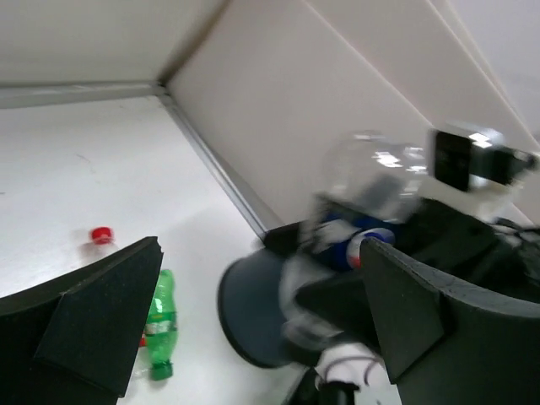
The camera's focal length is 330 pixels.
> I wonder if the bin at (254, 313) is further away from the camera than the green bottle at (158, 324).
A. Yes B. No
A
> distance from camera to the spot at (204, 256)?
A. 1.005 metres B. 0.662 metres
B
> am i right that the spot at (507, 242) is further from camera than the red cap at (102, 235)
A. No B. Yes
A
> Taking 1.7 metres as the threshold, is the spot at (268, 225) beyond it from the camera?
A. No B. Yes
A
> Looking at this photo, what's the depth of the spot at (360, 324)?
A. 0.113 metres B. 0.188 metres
B
